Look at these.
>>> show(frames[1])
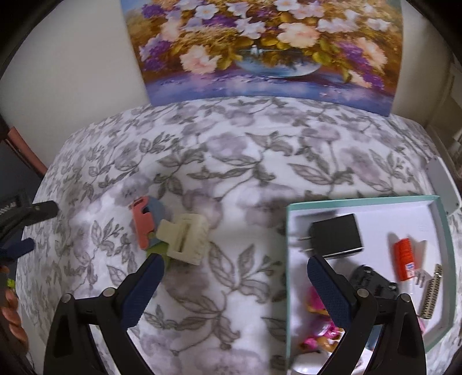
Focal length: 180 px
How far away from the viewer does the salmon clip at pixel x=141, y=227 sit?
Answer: 196 millimetres.
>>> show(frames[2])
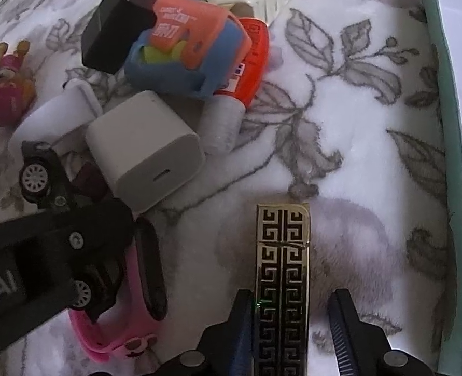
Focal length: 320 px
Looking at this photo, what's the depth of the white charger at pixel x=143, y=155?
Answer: 121 millimetres.
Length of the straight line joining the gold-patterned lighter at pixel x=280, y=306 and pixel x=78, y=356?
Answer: 108 millimetres.
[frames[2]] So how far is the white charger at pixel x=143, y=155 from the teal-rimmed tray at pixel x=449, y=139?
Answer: 127 millimetres.
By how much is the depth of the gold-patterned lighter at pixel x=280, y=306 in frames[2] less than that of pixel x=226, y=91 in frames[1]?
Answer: 222 millimetres.
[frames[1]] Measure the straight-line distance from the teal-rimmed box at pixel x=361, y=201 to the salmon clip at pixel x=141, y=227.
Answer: 261 millimetres.
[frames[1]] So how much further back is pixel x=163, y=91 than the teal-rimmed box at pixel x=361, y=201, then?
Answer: 171 millimetres.
